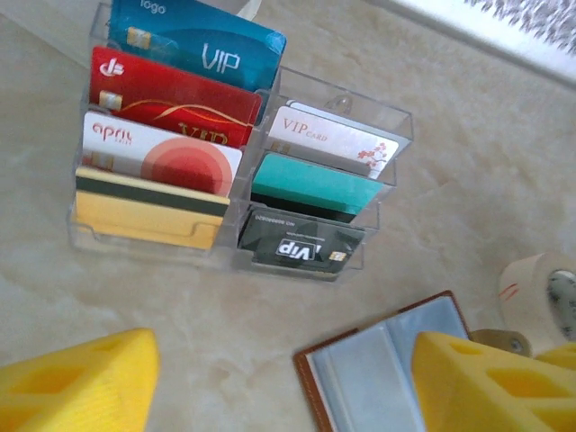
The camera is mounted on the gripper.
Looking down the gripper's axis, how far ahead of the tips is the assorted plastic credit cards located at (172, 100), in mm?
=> 132 mm.
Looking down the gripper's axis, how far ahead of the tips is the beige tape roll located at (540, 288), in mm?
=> 201 mm.
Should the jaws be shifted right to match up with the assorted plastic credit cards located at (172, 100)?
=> No.
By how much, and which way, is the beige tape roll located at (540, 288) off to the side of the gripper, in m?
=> Right: 0.242 m.
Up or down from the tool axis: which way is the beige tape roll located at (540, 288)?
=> Down.
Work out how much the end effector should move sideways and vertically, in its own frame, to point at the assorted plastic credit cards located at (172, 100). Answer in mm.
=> Left: 62 mm, up: 46 mm.
